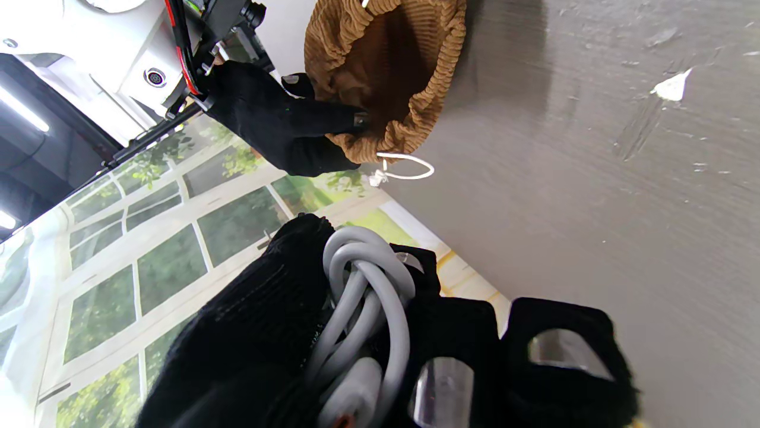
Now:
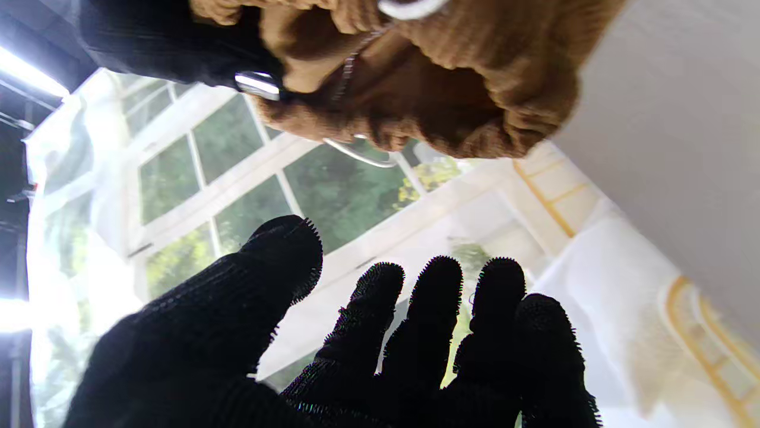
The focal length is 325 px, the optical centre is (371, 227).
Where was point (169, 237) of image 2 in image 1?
[91, 375]
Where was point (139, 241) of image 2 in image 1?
[55, 382]
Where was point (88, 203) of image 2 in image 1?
[7, 342]
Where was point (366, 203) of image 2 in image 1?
hidden
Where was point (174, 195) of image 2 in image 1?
[106, 328]
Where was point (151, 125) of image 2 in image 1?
[95, 257]
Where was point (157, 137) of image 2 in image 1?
[100, 268]
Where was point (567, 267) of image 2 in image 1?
hidden
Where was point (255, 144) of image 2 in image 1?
[199, 271]
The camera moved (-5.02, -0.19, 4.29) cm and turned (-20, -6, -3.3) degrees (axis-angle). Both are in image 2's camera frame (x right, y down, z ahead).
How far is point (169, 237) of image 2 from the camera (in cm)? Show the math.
Match in image 1: (91, 375)
Lens distortion: small
Without the rotation = (91, 375) rotated by (20, 6, 3.3) degrees = (160, 234)
Parallax in x = 160 - 169 = -9 px, too small to triangulate
Estimated depth ≈ 63.0 cm
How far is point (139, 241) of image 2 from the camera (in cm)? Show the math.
Match in image 1: (55, 382)
Lens distortion: small
Without the rotation = (55, 382) rotated by (20, 6, 3.3) degrees = (133, 237)
Parallax in x = 133 - 139 = -6 px, too small to triangulate
Estimated depth ≈ 65.2 cm
